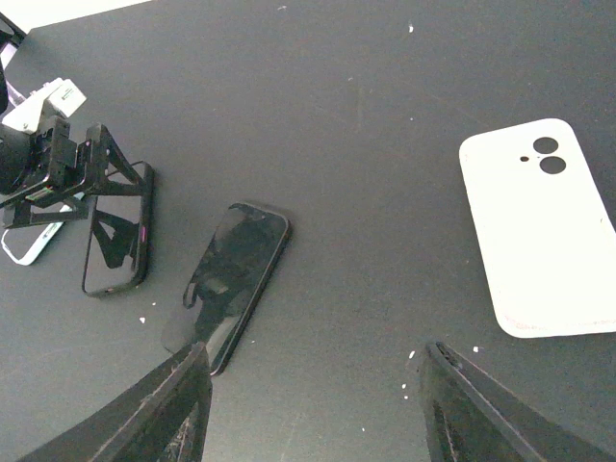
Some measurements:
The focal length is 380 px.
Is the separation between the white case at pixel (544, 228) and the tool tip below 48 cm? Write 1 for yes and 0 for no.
1
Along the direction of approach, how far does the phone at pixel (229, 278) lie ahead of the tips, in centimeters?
20.6
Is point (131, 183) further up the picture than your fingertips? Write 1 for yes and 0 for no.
1
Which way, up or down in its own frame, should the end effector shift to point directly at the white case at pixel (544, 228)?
down
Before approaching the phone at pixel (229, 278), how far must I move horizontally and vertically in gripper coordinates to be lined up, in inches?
2.8 to the left, then 4.3 down
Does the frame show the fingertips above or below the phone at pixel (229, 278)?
below
